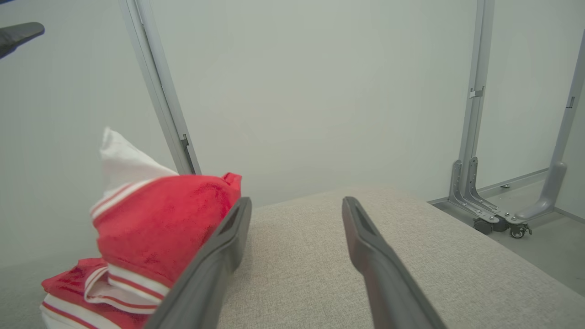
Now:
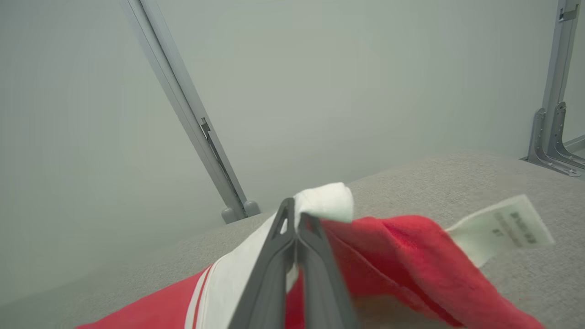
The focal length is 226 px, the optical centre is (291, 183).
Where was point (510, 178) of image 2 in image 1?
[391, 204]
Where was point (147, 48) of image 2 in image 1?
[145, 71]
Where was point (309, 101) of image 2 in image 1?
[275, 132]
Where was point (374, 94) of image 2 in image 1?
[327, 134]
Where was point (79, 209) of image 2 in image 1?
[53, 199]
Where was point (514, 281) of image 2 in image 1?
hidden
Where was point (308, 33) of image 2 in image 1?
[279, 81]
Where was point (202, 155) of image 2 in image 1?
[178, 164]
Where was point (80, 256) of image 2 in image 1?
[43, 245]
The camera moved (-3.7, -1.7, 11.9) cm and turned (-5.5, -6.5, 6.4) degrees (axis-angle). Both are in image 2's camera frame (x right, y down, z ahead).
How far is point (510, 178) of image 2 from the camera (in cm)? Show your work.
Match in image 1: (391, 204)
Lens distortion: too large to triangulate
Estimated depth ≈ 26.0 cm
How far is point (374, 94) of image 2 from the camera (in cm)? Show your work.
Match in image 1: (327, 134)
Lens distortion: small
Corrected for the turn = (327, 134) rotated by (5.5, 6.5, -6.4) degrees = (348, 104)
Parallax in x = 348 − 374 = -26 px
Pixels from centre = 348 − 291 = 57 px
Depth = (focal length × move right − pixels from centre × move ahead) / parallax = (226 × (-3.7) − 57 × 11.9) / (-26) = (-836.2 − 678.3) / (-26) = -1514.5 / (-26) = 58.2 cm
